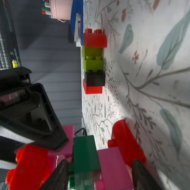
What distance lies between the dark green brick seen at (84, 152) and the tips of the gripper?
1.8 cm
